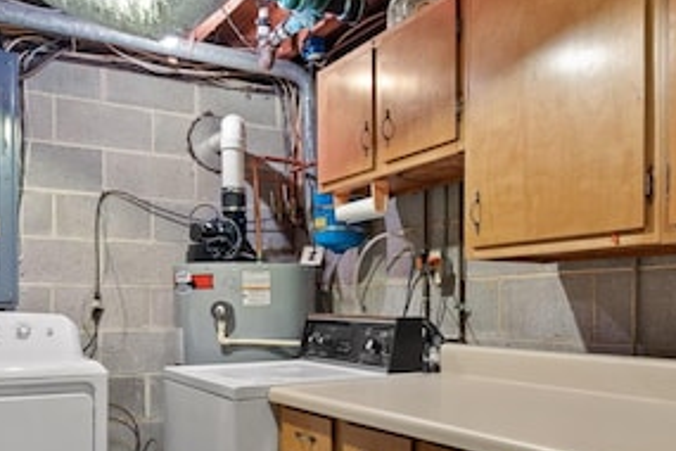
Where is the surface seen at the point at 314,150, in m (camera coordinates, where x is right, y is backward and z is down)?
(-0.10, -3.71, -0.36)

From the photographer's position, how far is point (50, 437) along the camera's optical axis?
2.45 m

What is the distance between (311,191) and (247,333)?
88 centimetres

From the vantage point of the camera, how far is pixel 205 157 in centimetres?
356

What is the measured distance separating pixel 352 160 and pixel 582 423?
1.50 metres

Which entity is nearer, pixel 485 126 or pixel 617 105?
pixel 617 105

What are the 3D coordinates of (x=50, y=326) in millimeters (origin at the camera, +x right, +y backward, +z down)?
(-1085, -2861, 403)

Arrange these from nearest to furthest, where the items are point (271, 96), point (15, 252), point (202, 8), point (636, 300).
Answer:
point (636, 300) → point (202, 8) → point (15, 252) → point (271, 96)

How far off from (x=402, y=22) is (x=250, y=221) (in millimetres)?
1476

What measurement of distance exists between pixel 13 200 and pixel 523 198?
2.17m

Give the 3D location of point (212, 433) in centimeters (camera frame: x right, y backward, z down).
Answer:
(-37, -214, 63)

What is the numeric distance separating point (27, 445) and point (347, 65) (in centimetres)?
171

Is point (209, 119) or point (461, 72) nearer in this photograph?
point (461, 72)

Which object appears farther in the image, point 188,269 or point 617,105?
point 188,269

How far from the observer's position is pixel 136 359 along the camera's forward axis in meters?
3.32

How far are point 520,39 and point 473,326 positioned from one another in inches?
39.6

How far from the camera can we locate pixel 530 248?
1.81 metres

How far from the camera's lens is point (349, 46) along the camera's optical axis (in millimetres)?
3345

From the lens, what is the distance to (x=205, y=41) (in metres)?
3.57

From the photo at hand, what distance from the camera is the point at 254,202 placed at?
11.4 ft

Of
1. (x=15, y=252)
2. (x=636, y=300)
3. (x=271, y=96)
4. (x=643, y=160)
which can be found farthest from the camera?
(x=271, y=96)

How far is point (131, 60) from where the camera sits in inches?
135

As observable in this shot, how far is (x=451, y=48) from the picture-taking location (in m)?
2.16
